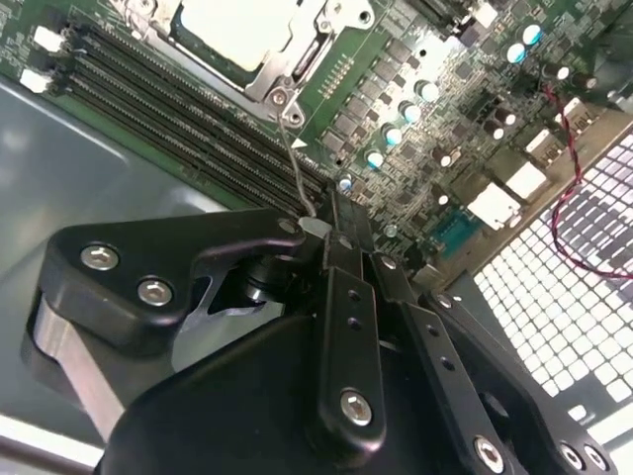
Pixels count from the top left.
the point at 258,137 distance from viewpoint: 20.5 cm.
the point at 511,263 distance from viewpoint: 18.8 cm.
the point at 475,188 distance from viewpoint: 19.9 cm.
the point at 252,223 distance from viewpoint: 10.5 cm.
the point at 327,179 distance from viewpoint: 21.4 cm.
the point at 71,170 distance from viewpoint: 20.7 cm.
